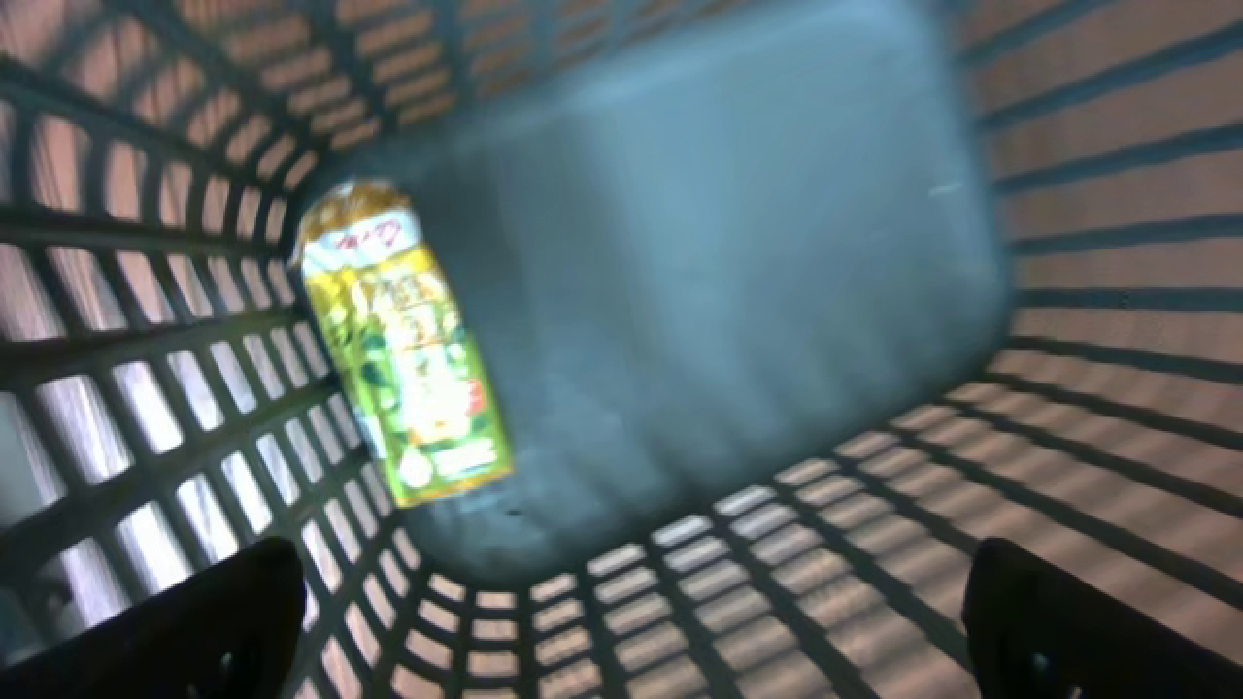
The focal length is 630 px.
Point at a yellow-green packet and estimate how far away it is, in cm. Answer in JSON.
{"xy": [356, 230], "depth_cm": 28.9}
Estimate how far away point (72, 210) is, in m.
0.17
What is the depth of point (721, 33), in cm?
31.9
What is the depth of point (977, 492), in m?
0.26
